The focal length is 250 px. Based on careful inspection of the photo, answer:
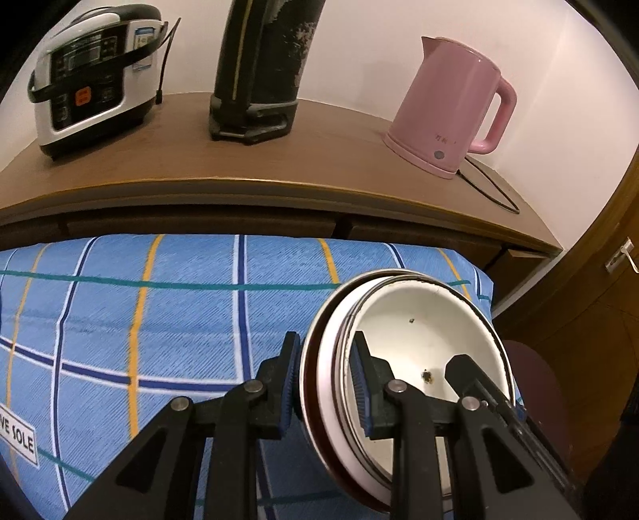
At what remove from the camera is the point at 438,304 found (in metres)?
0.131

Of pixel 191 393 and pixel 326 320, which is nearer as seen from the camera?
pixel 326 320

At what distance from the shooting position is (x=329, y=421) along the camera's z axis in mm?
69

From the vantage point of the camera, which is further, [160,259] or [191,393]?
[160,259]

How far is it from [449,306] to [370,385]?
0.082 m

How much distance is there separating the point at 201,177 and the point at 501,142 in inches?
35.89

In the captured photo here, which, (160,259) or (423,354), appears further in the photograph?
(160,259)

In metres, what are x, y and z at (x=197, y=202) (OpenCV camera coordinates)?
(-0.114, -0.067, 0.198)

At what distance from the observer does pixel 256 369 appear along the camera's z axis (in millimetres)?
149

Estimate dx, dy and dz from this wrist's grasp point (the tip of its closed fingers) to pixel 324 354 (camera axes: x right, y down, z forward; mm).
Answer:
(1, -6, -45)

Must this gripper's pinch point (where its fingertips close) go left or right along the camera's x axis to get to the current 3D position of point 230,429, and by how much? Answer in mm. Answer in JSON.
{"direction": "left", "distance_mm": 25}

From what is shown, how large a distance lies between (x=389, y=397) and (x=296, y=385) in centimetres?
3.5

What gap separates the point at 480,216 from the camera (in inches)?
11.89

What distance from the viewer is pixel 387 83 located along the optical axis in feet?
1.456

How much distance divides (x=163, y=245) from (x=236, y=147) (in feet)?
0.431

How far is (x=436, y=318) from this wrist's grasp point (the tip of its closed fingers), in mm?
71

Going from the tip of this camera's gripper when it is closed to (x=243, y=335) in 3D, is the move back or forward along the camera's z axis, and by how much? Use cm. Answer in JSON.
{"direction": "forward", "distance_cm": 3.0}

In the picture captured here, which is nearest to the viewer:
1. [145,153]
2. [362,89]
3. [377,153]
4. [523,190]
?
[145,153]

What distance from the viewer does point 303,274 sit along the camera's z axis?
0.679 feet

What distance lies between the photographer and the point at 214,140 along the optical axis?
232mm

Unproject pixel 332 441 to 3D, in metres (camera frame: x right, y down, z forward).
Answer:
(0.003, 0.052, 0.065)

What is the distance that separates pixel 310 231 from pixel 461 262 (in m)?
0.211

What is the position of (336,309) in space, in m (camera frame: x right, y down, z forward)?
(0.006, 0.014, 0.100)

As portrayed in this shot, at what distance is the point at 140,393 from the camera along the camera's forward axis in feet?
0.368

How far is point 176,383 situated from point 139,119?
1.148ft

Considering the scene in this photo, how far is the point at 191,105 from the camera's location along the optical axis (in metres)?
0.311

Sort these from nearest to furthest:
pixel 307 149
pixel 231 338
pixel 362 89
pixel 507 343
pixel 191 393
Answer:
1. pixel 191 393
2. pixel 231 338
3. pixel 307 149
4. pixel 507 343
5. pixel 362 89
